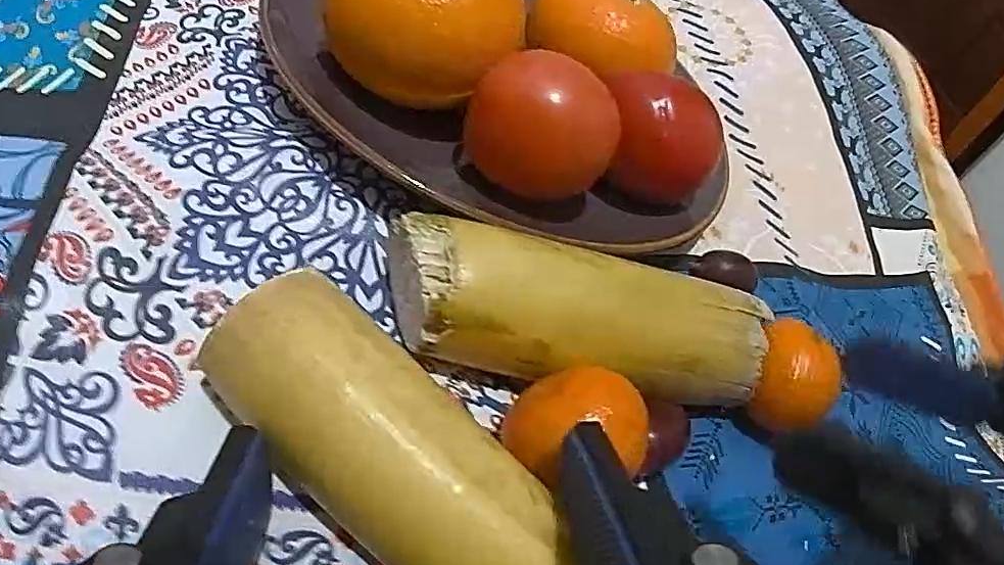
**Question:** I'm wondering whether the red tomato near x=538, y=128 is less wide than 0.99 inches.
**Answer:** no

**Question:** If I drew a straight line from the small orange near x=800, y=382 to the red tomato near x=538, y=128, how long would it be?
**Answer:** They're about 4.3 inches apart.

